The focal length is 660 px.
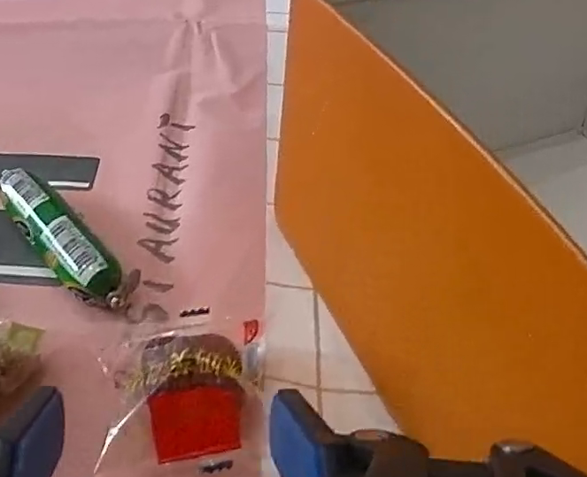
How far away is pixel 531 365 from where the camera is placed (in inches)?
6.21

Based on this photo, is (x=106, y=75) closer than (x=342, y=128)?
No

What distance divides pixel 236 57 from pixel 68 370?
222 mm

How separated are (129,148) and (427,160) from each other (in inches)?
7.43

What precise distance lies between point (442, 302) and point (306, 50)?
97mm

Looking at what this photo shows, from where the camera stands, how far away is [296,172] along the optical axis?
26.4cm

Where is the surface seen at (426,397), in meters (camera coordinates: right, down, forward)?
(0.044, 0.051, 0.211)

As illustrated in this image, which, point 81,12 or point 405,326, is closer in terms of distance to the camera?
point 405,326

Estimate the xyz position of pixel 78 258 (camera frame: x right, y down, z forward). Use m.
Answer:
(-0.082, 0.008, 0.247)

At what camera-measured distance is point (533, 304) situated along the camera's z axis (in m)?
0.152

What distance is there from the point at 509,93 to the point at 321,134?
13.9cm

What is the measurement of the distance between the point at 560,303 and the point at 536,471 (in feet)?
0.219

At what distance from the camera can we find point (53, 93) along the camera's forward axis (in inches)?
13.90

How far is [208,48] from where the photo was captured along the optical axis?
39.0 centimetres

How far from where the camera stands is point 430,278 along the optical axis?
0.193 metres

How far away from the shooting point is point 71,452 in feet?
0.697

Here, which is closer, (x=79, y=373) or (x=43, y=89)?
(x=79, y=373)

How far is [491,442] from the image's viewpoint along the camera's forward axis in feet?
0.589

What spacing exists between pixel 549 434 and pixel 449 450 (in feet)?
0.175

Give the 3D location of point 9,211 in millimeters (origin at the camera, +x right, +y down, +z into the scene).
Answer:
(-125, -13, 276)

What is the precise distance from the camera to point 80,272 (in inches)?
9.62

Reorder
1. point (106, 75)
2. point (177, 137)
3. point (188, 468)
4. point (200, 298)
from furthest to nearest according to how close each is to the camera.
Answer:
point (106, 75)
point (177, 137)
point (200, 298)
point (188, 468)

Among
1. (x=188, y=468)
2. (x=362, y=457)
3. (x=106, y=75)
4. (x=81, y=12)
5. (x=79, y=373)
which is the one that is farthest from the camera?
(x=81, y=12)
